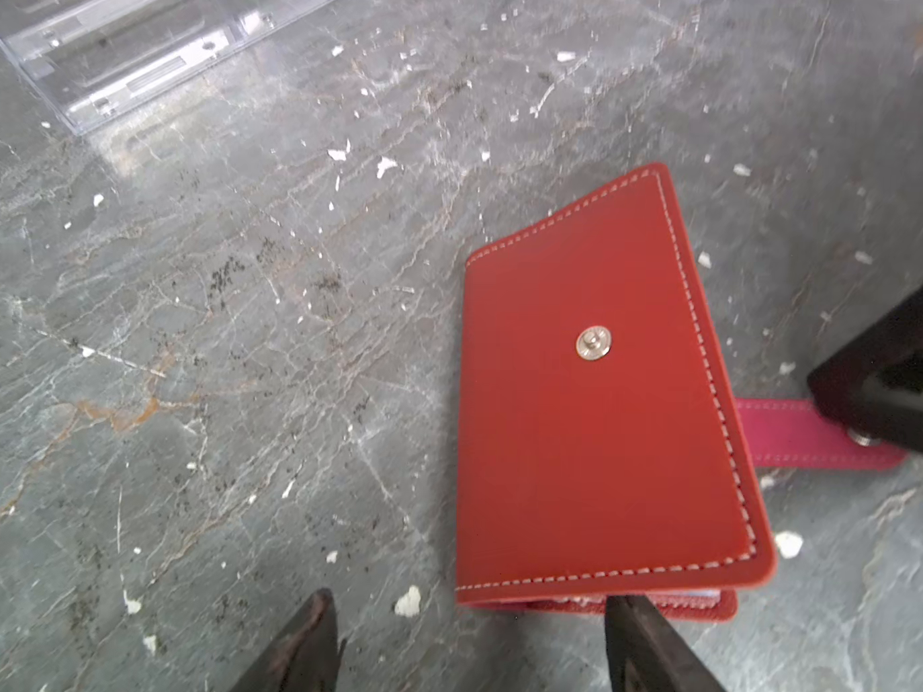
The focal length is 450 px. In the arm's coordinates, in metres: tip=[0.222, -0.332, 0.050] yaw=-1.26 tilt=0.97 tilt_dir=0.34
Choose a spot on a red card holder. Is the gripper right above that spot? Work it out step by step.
Red card holder: at (606, 482)
Where the gripper would land: (476, 627)
Error right in the image ≈ 0.032 m
Error up in the image ≈ 0.027 m
Image right, in the arm's axes = (cos(yaw), sin(yaw)) = (cos(-1.26), sin(-1.26)) = (0.306, -0.952)
Image up, in the arm's axes = (-sin(yaw), cos(yaw)) = (0.952, 0.306)
Move = error right × image right + error up × image up = 0.032 × (0.306, -0.952) + 0.027 × (0.952, 0.306) = (0.035, -0.022) m
Goal = tip + move = (0.222, -0.332) + (0.035, -0.022) = (0.257, -0.354) m
Distance to move = √(0.035² + (-0.022)²) = 0.041 m
Lined up (within 0.02 m)? 0.041 ≥ 0.02, so no
